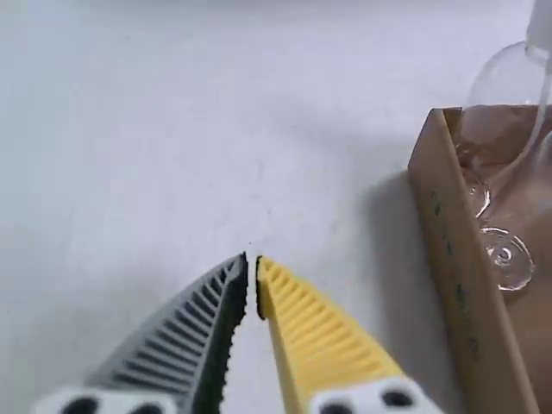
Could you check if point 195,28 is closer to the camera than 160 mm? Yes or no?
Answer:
No.
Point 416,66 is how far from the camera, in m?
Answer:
0.288 m.
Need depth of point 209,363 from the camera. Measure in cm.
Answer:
8.9 cm.
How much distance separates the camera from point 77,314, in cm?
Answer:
20.5 cm.
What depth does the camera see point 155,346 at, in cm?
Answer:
9.1 cm.
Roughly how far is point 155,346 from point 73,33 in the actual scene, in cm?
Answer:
34.7 cm.
